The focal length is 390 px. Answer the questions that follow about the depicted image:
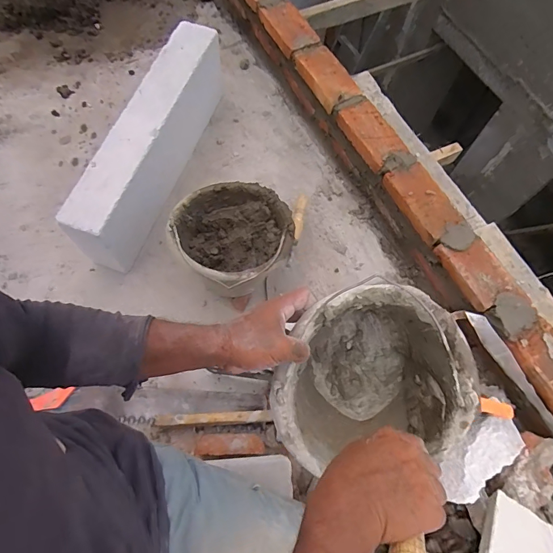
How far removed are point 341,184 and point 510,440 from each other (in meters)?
0.66

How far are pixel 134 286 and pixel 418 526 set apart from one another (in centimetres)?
74.2

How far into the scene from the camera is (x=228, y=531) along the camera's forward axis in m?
0.47

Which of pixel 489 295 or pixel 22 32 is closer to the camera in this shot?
pixel 489 295

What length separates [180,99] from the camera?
86.7 cm

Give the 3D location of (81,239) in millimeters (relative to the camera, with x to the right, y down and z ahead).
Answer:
(-382, -74, 754)

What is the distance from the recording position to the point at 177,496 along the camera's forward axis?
46.9 centimetres

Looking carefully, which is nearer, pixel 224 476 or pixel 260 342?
pixel 260 342

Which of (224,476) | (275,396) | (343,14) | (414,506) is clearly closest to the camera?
(414,506)

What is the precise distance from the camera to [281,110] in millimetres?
1110

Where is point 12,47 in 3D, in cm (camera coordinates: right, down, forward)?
(-79.2, -68.6, 114.7)

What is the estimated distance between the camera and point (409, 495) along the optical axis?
35.5 cm

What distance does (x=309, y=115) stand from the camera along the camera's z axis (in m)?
1.05

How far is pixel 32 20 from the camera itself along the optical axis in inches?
46.28

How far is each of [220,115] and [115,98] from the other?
0.30 m

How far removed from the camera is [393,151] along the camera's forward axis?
89.9 cm

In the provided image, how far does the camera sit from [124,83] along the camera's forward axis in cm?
111.8

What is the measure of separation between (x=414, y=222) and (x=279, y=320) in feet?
1.71

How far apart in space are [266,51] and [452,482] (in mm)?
1164

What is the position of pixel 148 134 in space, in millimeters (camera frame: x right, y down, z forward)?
(-268, -296, 809)

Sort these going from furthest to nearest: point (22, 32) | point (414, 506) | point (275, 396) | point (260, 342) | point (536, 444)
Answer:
point (22, 32)
point (536, 444)
point (275, 396)
point (260, 342)
point (414, 506)

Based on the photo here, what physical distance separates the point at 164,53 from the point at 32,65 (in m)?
0.50
